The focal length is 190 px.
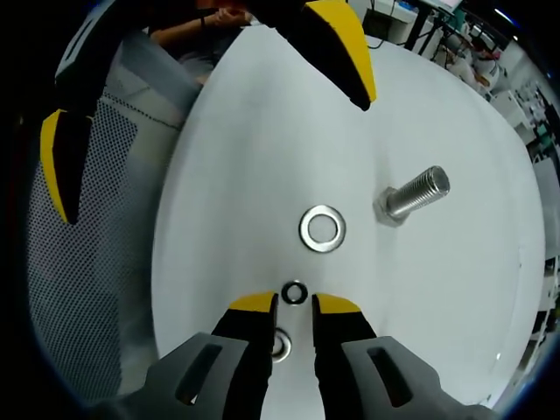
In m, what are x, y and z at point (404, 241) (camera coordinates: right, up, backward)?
(0.100, -0.023, -0.134)

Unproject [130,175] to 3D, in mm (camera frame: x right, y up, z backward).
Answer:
(-152, 37, -130)

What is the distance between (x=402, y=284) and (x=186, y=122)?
26.4 cm

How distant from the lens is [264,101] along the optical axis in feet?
0.552

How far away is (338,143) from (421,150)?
10.1 cm

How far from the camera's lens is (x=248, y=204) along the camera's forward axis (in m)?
0.142

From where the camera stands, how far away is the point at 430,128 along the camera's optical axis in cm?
16.5

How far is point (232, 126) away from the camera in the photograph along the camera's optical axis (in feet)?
0.527

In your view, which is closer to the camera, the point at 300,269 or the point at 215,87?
the point at 300,269

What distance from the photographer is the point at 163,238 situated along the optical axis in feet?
0.446

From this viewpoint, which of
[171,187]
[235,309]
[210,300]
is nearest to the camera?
[235,309]

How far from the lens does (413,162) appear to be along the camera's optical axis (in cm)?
15.2

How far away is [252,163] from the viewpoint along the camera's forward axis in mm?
150

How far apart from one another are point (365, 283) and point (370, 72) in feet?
0.443

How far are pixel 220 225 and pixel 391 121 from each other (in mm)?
203

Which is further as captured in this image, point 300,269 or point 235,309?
point 300,269

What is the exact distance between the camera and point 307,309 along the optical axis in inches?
4.85

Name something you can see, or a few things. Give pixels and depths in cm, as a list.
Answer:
- large bolt [410, 198]: 9.9 cm
- small washer [293, 292]: 12.6 cm
